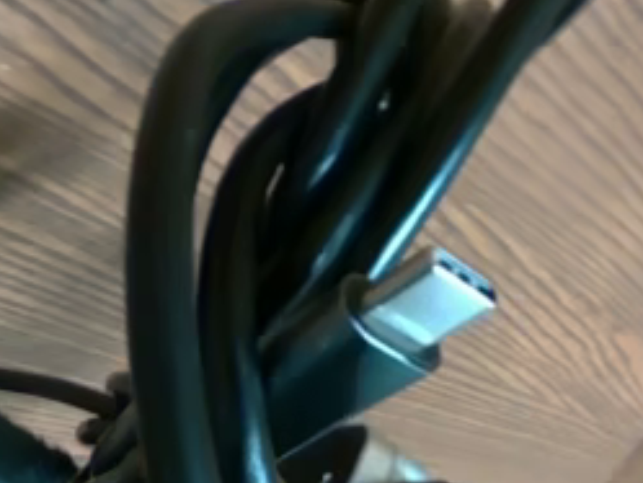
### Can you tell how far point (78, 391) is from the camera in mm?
295

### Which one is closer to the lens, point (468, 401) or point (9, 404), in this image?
point (9, 404)

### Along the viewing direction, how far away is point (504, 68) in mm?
103

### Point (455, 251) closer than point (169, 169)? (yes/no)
No.

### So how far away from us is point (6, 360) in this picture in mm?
269

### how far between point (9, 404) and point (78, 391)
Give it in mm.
25

